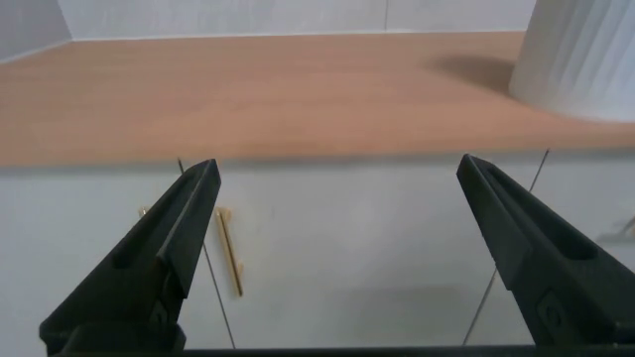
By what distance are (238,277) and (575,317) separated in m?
0.380

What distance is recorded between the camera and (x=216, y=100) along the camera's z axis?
389 millimetres

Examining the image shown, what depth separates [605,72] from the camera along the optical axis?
318 mm

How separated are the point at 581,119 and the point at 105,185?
0.500 meters

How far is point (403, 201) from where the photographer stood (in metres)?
0.361

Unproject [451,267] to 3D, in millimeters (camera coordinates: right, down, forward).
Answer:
(183, 111, 436)

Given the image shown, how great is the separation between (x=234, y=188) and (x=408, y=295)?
0.299 metres

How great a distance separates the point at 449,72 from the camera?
48.7cm

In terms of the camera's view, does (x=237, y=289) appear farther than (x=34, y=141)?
Yes

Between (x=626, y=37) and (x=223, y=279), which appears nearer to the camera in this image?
(x=626, y=37)

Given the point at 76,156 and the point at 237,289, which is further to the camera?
the point at 237,289

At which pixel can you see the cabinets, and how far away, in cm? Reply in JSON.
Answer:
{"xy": [346, 259], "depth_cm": 41.4}

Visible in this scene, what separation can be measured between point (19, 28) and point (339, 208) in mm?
722

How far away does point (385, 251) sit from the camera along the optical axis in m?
0.409

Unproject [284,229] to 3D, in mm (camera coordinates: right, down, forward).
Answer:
(-36, 52, 376)

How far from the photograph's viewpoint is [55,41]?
2.280ft

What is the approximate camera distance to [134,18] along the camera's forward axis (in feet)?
2.405

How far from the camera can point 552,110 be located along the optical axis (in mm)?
354
